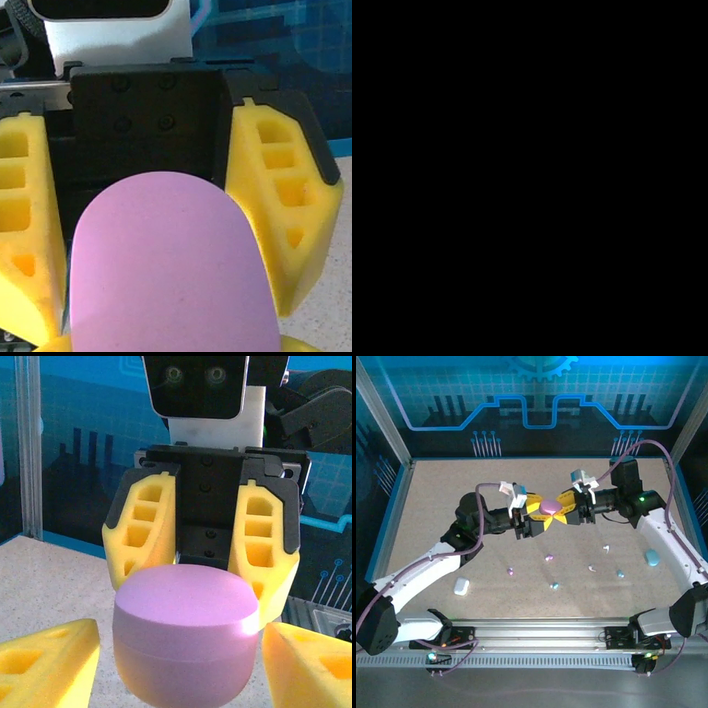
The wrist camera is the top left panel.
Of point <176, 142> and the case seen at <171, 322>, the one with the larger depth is point <176, 142>.
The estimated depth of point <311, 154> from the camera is 126 mm.
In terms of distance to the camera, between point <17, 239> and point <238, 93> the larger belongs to point <238, 93>.
